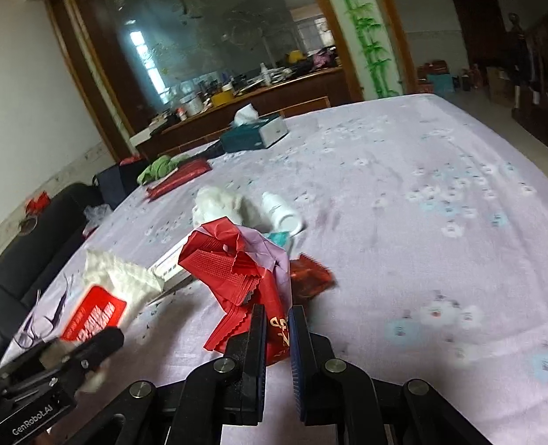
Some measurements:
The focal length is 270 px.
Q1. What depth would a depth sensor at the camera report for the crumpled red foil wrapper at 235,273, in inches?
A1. 5.3

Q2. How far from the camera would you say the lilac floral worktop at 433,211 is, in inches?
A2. 9.1

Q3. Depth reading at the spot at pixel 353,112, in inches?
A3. 24.2

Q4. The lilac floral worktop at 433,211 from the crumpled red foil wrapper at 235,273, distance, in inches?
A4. 8.0

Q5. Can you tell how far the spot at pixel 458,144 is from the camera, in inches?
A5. 12.5

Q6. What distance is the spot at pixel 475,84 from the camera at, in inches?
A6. 113.5

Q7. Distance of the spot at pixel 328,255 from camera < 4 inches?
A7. No

